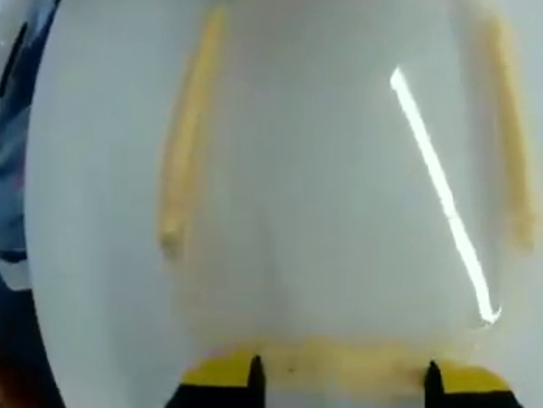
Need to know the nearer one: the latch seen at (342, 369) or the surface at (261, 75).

the latch seen at (342, 369)

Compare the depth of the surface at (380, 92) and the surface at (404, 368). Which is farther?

the surface at (380, 92)

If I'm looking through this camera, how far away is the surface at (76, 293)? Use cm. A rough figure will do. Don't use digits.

sixteen centimetres

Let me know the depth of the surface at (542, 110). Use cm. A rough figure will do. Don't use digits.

twelve centimetres

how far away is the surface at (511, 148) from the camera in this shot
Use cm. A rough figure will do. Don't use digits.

twelve centimetres

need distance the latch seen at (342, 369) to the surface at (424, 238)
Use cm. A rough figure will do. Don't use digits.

six centimetres

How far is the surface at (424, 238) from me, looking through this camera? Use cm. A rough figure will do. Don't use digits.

twelve centimetres

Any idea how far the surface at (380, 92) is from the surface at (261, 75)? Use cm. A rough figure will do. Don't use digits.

six centimetres

